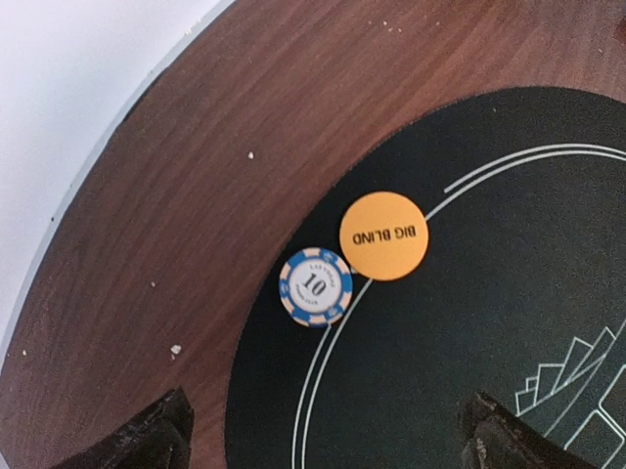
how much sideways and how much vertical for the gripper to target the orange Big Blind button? right: 3.2 cm / up: 1.9 cm
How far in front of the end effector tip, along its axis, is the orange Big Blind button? 10.3 cm
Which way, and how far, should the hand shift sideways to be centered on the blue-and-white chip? left: 0.5 cm
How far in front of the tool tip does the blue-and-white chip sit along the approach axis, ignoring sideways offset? 8.9 cm
